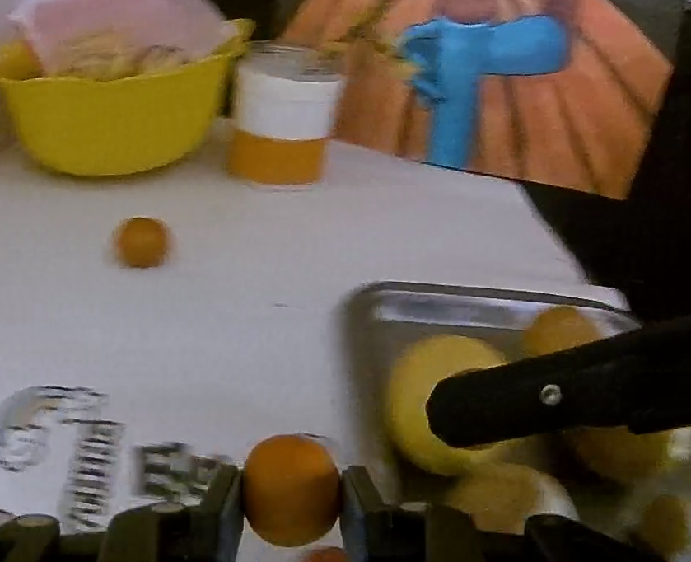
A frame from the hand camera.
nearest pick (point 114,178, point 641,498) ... point 641,498
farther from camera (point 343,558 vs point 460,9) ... point 460,9
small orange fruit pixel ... 291,490
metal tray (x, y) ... 451,297
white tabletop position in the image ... 221,321
